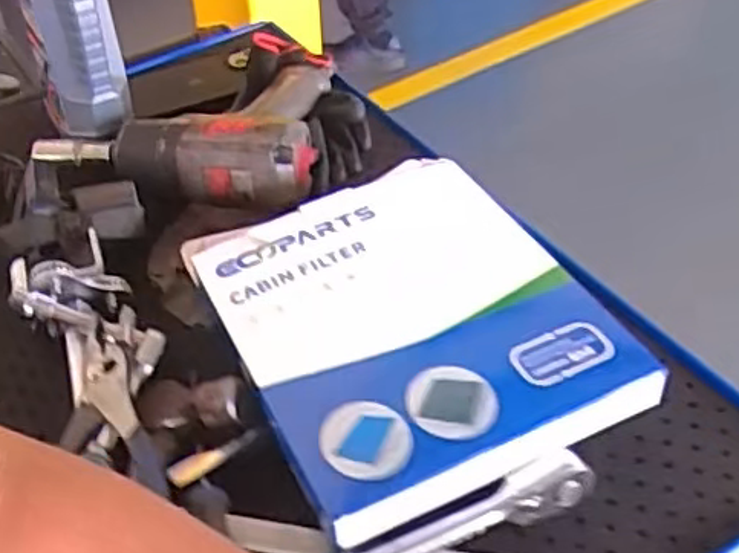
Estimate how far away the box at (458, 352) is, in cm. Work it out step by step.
Edge pixels: (320, 520), (658, 357)
True size ≈ 23.8 cm
Size in pixels = √((658 - 320)² + (520 - 357)²) = 375 px
Focal length ≈ 890 px
Distance from the camera = focal length × true size / size in pixels = 890 × 23.8 / 375 = 56.5 cm
